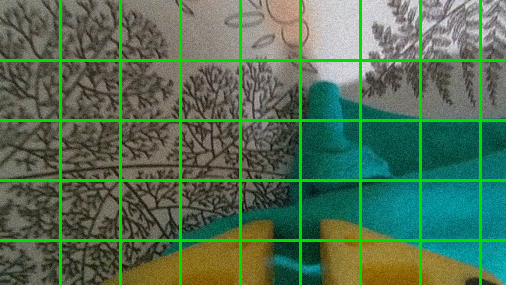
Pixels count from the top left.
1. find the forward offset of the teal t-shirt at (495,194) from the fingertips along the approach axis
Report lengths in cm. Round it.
2 centimeters.
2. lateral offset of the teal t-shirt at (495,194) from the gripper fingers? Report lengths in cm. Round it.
6 centimeters to the right.
